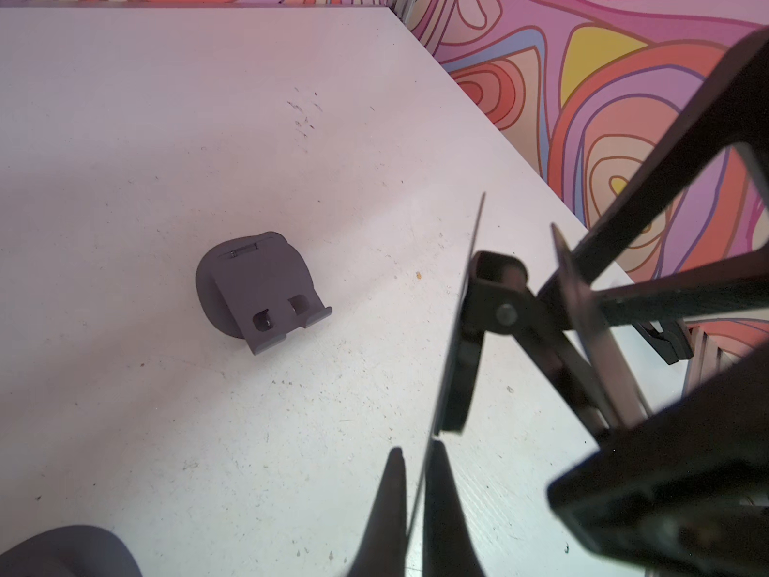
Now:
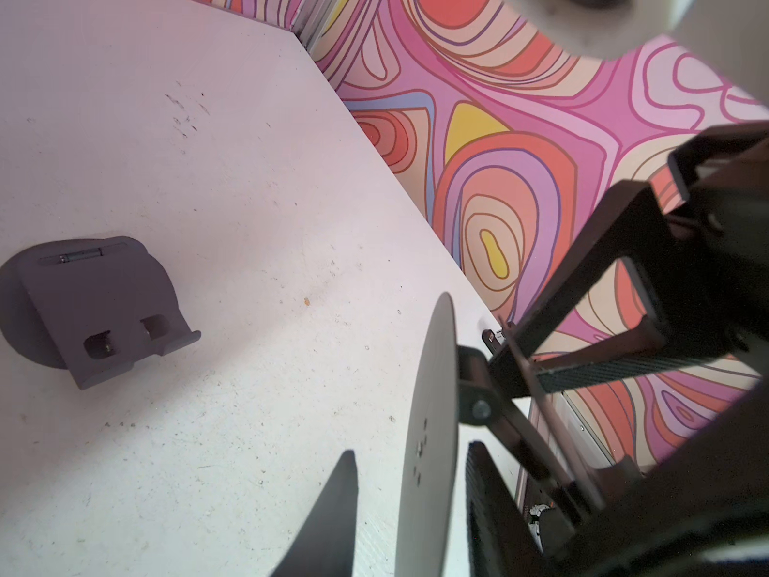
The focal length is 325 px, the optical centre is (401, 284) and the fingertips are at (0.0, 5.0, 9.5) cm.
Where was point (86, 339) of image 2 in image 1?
[254, 316]
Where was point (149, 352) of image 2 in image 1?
[296, 326]
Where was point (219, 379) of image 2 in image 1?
[350, 347]
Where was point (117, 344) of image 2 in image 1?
[274, 319]
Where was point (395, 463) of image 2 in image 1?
[515, 434]
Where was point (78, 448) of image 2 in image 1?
[257, 398]
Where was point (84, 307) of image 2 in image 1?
[250, 291]
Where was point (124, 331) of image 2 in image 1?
[277, 309]
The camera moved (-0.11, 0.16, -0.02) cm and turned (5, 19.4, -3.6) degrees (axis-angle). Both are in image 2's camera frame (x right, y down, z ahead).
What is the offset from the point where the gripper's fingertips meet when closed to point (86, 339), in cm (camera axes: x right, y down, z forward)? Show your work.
Match in image 1: (254, 316)
Lens distortion: small
Corrected for the turn = (254, 316) rotated by (-5, -19.4, 3.6) degrees = (83, 342)
Shift in x = 83 - 86 = -3 px, too small to triangulate
Depth by eye ~ 18.2 cm
Right of the camera ~ -17.7 cm
Down from the camera ~ 2.9 cm
From the fingertips = (right, down, depth) - fingertips = (-17.7, 2.9, 18.2) - (0.0, 5.0, 9.5) = (-17.7, -2.1, 8.7) cm
Between the fingers? no
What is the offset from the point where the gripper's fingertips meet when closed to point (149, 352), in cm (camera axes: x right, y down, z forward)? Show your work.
Match in image 1: (296, 326)
Lens distortion: small
Corrected for the turn = (296, 326) rotated by (-5, -19.4, 3.6) degrees = (146, 355)
Shift in x = 146 - 149 = -3 px, too small to triangulate
Depth by eye ~ 19.8 cm
Right of the camera ~ -15.4 cm
Down from the camera ~ 3.9 cm
From the fingertips = (right, down, depth) - fingertips = (-15.4, 3.9, 19.8) - (0.0, 5.0, 9.5) = (-15.4, -1.1, 10.3) cm
Between the fingers? no
